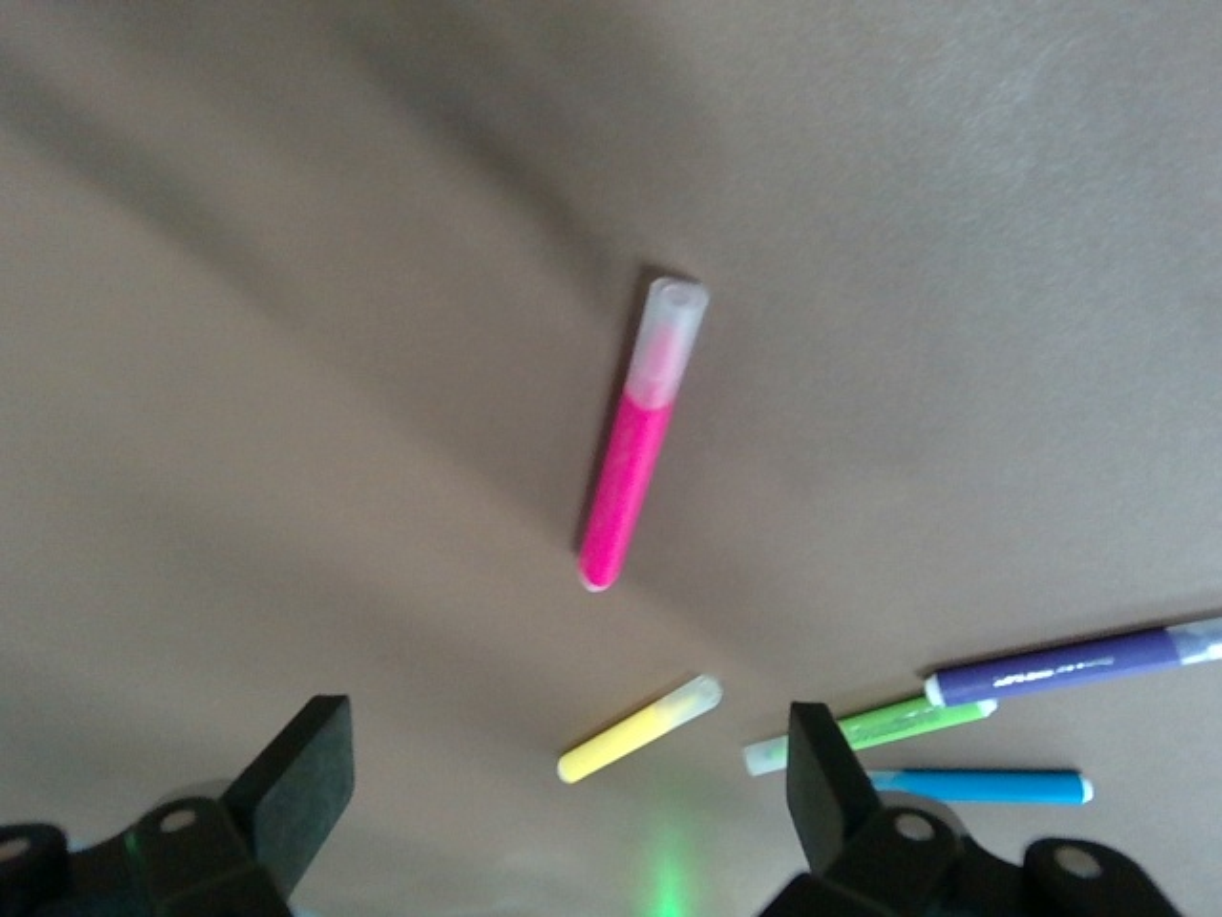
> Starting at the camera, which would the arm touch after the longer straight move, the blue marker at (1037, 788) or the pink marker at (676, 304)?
The blue marker.
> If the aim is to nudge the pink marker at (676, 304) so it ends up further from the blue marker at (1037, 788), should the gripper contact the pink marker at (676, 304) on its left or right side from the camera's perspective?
Right.
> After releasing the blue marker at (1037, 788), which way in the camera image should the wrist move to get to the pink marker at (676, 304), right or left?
Left.
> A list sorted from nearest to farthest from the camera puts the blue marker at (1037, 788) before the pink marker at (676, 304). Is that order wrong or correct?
Wrong.
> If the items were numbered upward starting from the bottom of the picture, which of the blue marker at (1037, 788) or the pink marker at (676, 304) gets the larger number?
The pink marker.
